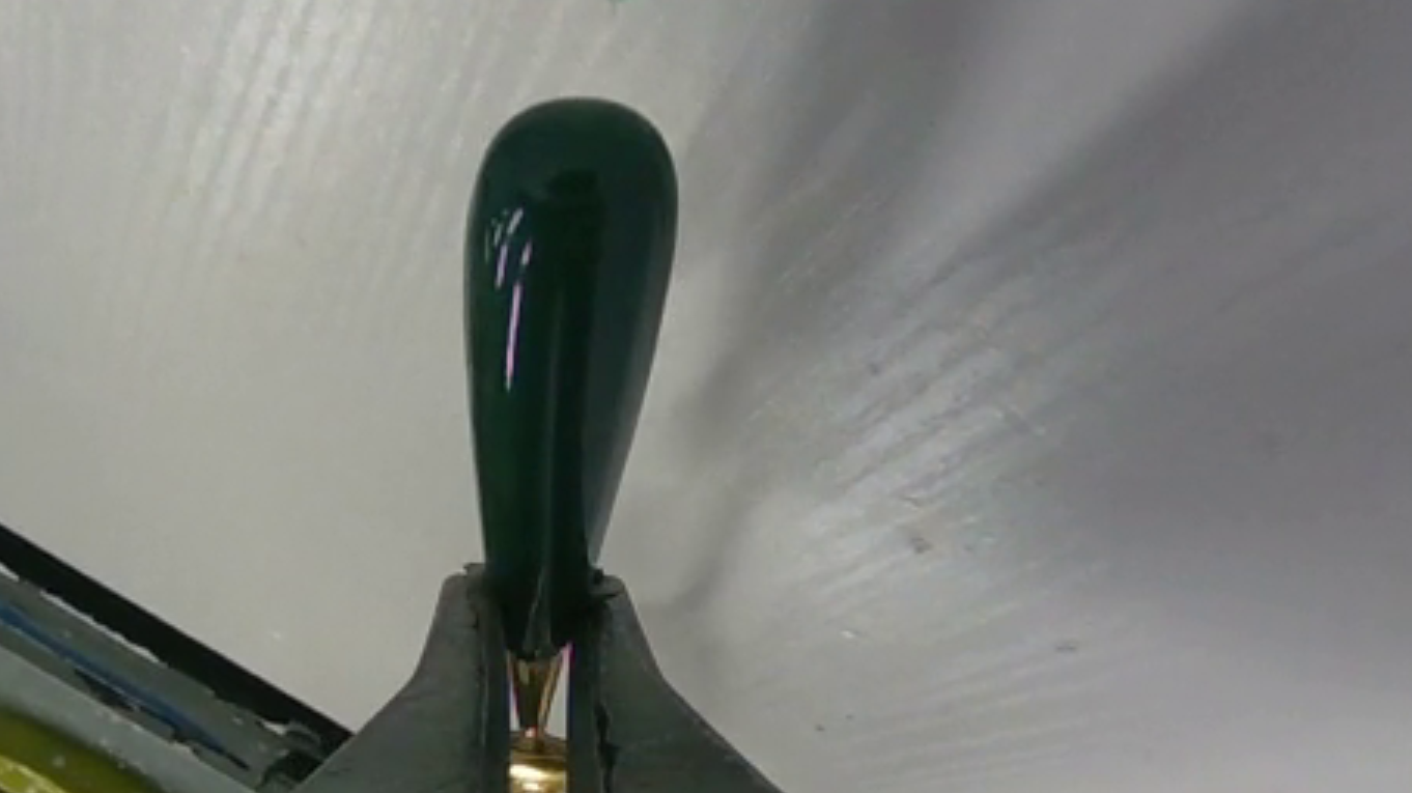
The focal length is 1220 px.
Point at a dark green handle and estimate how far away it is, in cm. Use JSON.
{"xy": [573, 194], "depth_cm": 8.2}
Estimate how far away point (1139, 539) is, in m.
0.136
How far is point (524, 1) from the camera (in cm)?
11.2
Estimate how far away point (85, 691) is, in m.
0.484
